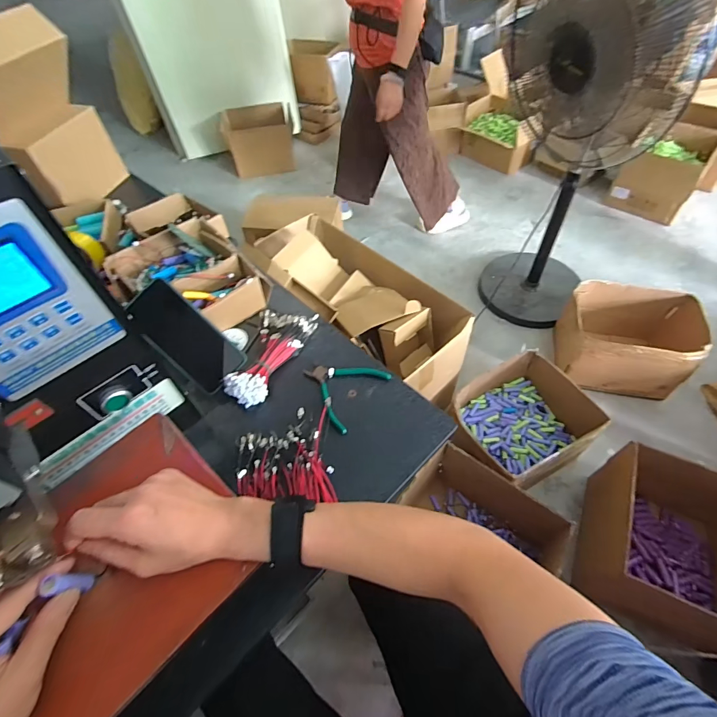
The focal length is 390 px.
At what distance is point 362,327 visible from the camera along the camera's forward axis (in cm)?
106.7

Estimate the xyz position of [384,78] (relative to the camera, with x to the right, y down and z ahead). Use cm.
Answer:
(8.7, -95.3, 133.3)

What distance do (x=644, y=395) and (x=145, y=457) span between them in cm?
163.0

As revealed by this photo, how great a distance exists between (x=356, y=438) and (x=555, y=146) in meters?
1.307

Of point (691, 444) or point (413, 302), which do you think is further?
point (691, 444)

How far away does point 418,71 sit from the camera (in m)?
1.494

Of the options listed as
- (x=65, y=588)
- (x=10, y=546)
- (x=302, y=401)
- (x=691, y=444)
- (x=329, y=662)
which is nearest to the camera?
(x=10, y=546)

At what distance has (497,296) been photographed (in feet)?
5.786

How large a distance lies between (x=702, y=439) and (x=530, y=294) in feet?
2.782

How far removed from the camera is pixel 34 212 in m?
0.278

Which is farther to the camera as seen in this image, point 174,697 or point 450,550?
point 174,697

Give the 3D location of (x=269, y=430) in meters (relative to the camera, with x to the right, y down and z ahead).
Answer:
(-0.125, 0.100, 0.547)

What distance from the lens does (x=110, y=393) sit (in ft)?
1.377

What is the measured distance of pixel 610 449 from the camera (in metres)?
1.362

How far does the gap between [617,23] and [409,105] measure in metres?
0.887

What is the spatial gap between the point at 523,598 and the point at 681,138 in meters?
2.770

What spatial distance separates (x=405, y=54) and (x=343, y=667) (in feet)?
6.104

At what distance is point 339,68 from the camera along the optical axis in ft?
7.552

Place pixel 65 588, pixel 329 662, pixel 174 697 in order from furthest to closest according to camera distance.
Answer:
pixel 329 662
pixel 174 697
pixel 65 588

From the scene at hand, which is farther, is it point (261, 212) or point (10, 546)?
point (261, 212)

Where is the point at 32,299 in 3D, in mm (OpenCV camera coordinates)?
(-261, -47, 314)

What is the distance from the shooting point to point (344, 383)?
1.910ft

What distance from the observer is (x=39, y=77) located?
0.831 meters
